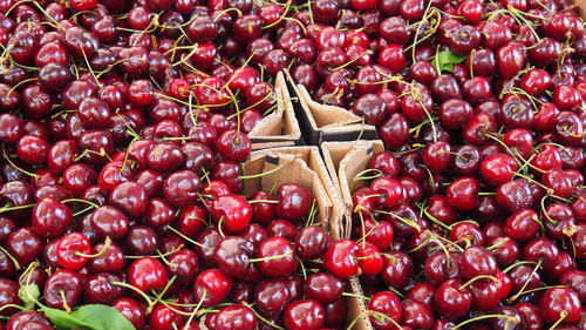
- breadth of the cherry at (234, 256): 25 millimetres
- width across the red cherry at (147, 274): 24 millimetres
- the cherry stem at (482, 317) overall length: 38 millimetres
